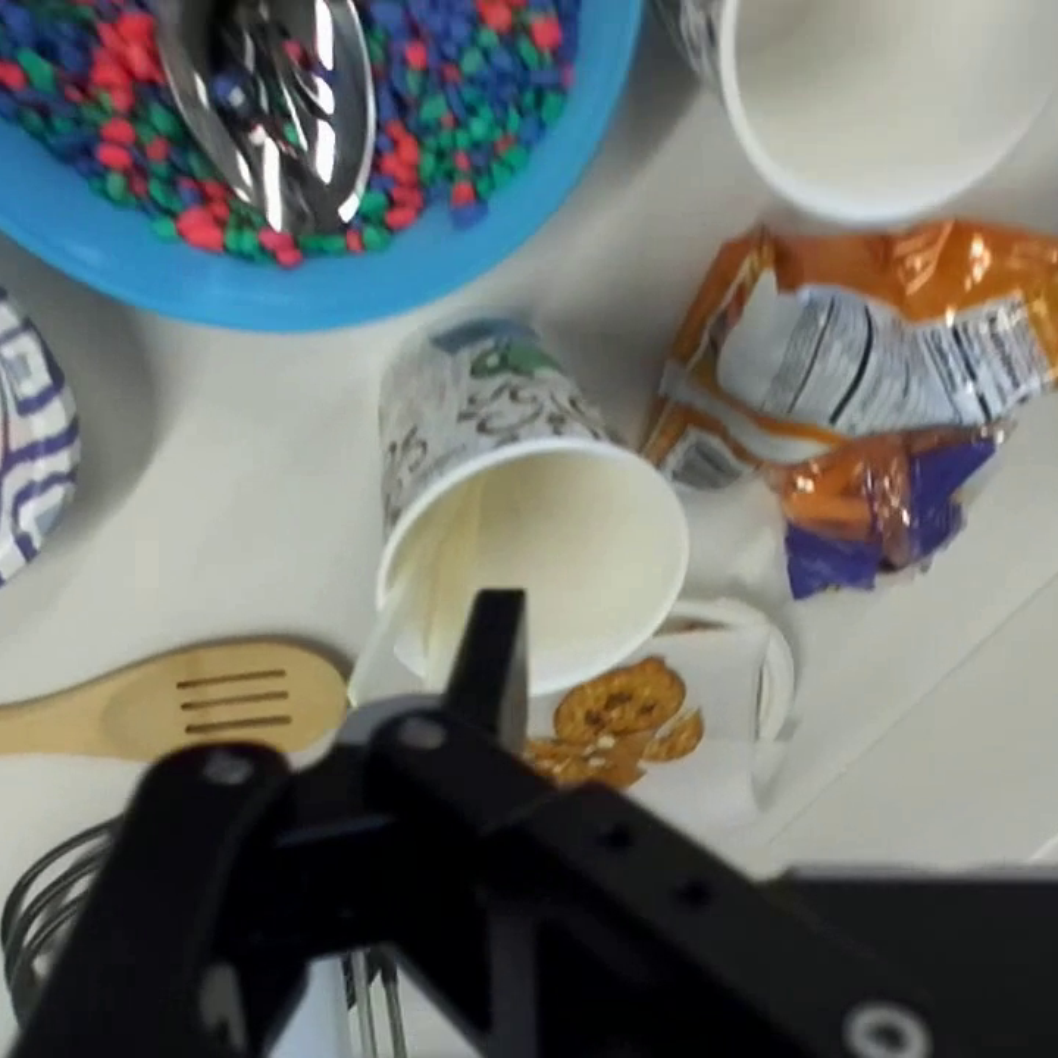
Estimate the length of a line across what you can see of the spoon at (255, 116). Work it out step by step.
Real size ≈ 4.6 cm
Edge pixels: (182, 116), (375, 116)
Apparent size = 375 - 182 = 193 px
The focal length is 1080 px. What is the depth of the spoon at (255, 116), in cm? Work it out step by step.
Depth = focal length × real size / apparent size = 1080 × 4.6 / 193 = 25.7 cm
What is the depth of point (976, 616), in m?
0.537
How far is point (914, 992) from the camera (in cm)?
7.4
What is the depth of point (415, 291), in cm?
29.2
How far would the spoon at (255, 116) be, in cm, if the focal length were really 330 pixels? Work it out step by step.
Depth = focal length × real size / apparent size = 330 × 4.6 / 193 = 7.9 cm
